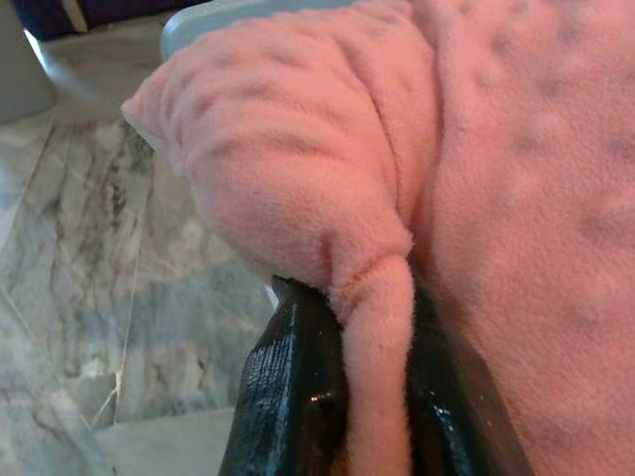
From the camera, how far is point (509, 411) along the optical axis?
68 mm

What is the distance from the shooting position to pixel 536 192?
3.24 inches

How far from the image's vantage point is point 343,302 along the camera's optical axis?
0.066m

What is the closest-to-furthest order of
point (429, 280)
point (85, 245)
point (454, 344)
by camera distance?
1. point (454, 344)
2. point (429, 280)
3. point (85, 245)

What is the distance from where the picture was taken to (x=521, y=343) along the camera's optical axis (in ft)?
0.231

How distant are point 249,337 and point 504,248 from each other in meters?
0.789

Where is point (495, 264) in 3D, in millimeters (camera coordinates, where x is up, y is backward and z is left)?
(-5, -77, -34)

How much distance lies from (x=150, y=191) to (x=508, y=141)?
41.32 inches

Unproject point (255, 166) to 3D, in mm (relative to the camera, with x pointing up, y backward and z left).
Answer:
(14, -75, 12)

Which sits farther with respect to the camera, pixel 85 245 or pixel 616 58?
pixel 85 245

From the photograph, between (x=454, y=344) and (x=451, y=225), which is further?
(x=451, y=225)

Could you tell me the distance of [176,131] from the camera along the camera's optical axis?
10.6 cm

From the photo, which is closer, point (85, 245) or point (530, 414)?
point (530, 414)

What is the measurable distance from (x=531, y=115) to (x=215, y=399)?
77.3 centimetres

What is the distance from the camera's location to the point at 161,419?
72.5 cm

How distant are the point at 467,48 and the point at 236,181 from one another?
0.077m

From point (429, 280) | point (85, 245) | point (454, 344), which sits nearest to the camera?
point (454, 344)

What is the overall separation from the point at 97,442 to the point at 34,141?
846 mm

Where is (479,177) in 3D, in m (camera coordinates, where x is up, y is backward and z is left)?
(0.014, -0.088, -0.035)

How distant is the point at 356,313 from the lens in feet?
0.207

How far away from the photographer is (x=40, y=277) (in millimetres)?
871

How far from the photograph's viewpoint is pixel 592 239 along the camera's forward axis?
0.075m

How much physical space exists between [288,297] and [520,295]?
43 mm
